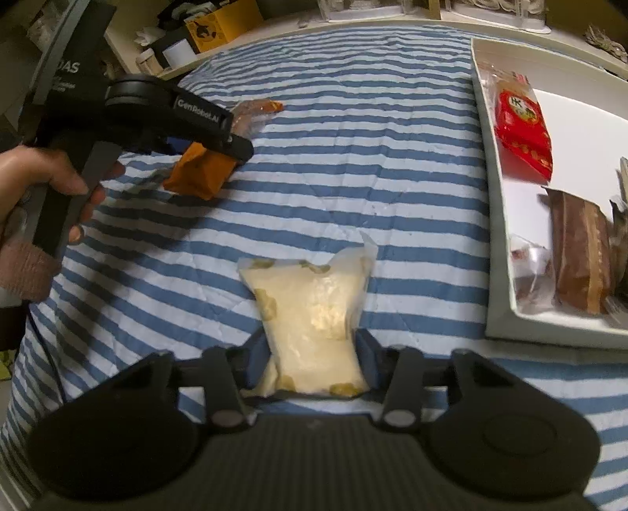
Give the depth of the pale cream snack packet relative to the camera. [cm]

Approximately 12.8 cm.

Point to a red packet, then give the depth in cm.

[522, 130], 16.1 cm

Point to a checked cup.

Not in the image.

